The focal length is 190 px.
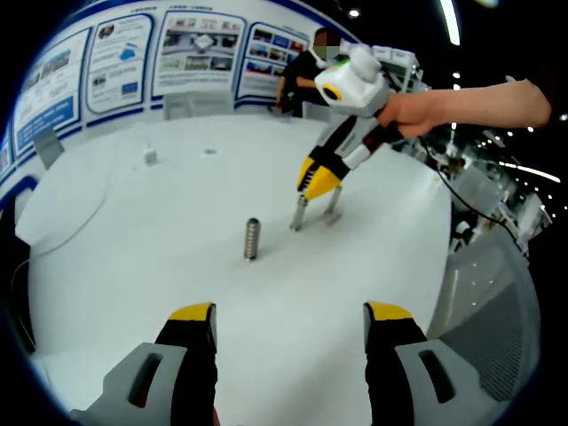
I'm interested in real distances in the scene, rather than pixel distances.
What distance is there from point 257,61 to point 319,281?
247.7 cm

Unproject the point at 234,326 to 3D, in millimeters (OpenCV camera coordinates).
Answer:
(-50, 104, 153)

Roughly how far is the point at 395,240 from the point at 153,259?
0.388 m

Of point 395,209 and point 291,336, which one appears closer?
point 291,336

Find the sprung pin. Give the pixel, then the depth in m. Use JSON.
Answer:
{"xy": [253, 238], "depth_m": 0.199}

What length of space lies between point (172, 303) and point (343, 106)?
0.290 m

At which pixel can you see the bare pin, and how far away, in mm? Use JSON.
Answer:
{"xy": [332, 202], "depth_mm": 316}

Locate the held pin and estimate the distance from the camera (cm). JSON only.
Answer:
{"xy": [301, 214], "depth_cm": 26.3}

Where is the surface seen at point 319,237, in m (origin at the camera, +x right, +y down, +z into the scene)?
(0.048, 0.030, 0.279)

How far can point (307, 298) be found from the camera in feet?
0.637

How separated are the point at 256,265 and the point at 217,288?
0.182ft

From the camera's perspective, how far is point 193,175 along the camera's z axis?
0.349 metres

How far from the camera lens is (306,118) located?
4.493 ft

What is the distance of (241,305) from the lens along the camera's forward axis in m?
0.173

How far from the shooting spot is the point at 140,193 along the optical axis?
0.885 feet

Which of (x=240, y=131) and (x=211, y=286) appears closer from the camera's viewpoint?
(x=211, y=286)

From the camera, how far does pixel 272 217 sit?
294 mm

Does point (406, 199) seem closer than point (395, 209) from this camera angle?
No

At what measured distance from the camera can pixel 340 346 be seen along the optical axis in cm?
15.2

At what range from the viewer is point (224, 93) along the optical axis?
2.887ft
